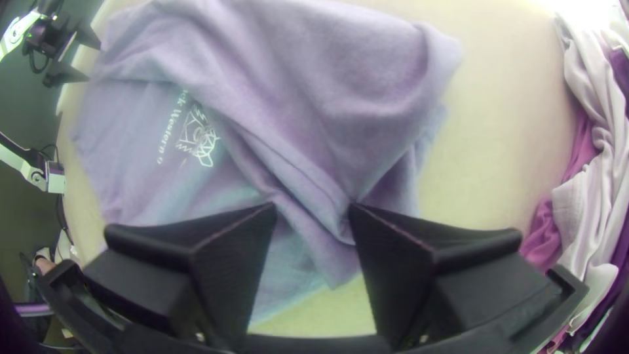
From the camera's viewpoint, the closer of the t-shirt at column 122, row 140 and point column 460, row 19 is point column 460, row 19.
Out of point column 153, row 206 and point column 271, row 260, the one further from the camera is point column 153, row 206.
The distance of point column 271, row 260 from the t-shirt at column 122, row 140 is about 20.8 cm.
Looking through the camera, point column 363, row 39 is about 12.1 cm away.
Measured from the camera, point column 458, row 18 is 12.7 cm away.
The photo places point column 199, row 98 at a depth of 13.5 cm.
